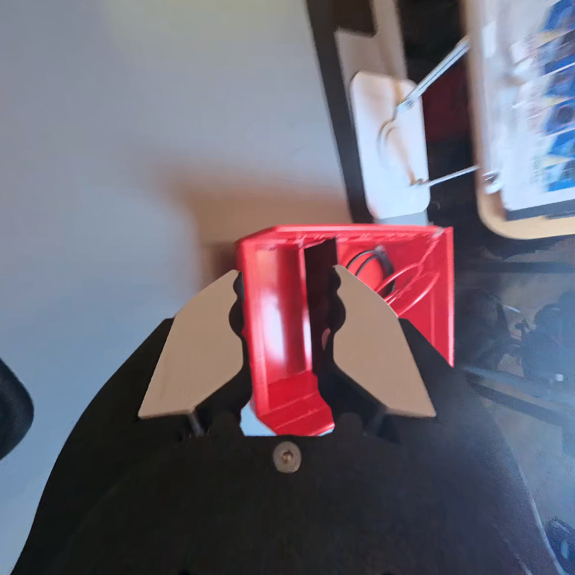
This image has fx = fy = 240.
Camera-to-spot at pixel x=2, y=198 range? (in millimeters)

204 mm

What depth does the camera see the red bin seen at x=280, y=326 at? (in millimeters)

333 mm

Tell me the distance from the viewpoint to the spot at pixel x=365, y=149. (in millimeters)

391 mm

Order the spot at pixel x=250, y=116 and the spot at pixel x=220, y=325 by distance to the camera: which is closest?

the spot at pixel x=220, y=325

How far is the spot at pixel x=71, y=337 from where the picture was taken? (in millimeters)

230 mm

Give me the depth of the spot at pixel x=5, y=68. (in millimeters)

202 mm

